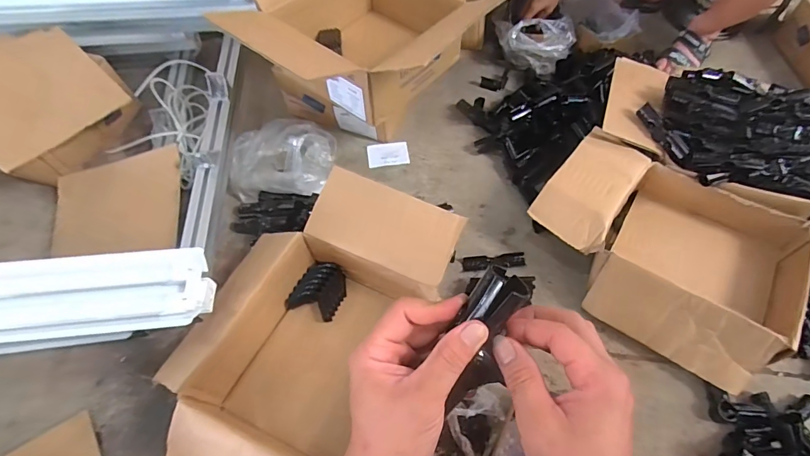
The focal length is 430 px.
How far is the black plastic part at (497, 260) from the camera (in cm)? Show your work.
Edge pixels: (461, 265), (525, 259)
Physical span ≈ 13.3 cm
Apparent span = √((525 − 461)² + (265 − 259)²) = 64 px
Distance from the camera = focal length × physical span ÷ apparent span = 430 × 13.3 ÷ 64 = 89.4 cm
